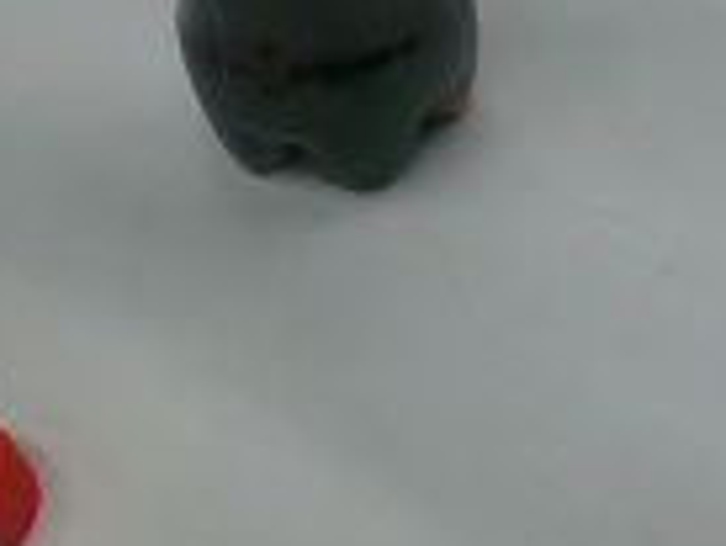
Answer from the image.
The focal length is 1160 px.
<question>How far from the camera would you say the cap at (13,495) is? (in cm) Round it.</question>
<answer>20 centimeters.</answer>
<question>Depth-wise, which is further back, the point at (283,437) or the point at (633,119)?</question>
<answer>The point at (633,119).</answer>
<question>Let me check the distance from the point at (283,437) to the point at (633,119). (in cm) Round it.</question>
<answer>11 centimeters.</answer>
